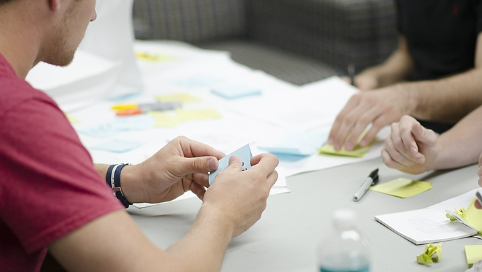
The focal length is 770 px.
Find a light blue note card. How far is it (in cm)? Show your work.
Position in the image: (298, 143)
Edge pixels: (260, 148), (327, 138)
Size in pixels = √((327 − 260)² + (148 − 138)²) = 68 px
Actual size ≈ 10.1 cm
Depth = focal length × actual size ÷ size in pixels = 770 × 10.1 ÷ 68 = 114.4 cm
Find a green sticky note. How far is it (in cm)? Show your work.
Position in the image: (402, 187)
Edge pixels: (369, 188), (431, 186)
Size in pixels = √((431 − 369)² + (188 − 186)²) = 62 px
Actual size ≈ 8.2 cm
Depth = focal length × actual size ÷ size in pixels = 770 × 8.2 ÷ 62 = 101.8 cm
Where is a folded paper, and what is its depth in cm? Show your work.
Position in the image: (225, 161)
Edge pixels: (209, 176), (250, 151)
Size in pixels = √((250 − 209)² + (176 − 151)²) = 48 px
Actual size ≈ 5.9 cm
Depth = focal length × actual size ÷ size in pixels = 770 × 5.9 ÷ 48 = 94.6 cm
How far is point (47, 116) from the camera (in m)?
0.786
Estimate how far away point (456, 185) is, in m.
1.022
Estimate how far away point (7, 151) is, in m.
0.771
